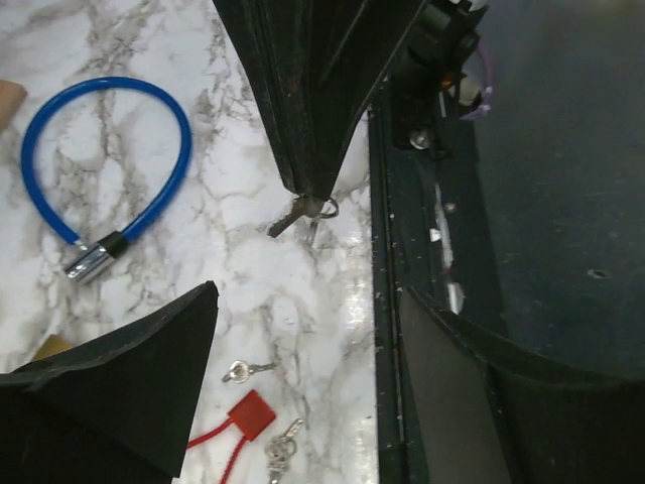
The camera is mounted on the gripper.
For alignment with the key at pixel [240, 370], the direction of travel is left.
Moving straight along its axis, the tool tip reaches the level of the key at pixel [240, 370] after 6.9 centimeters.
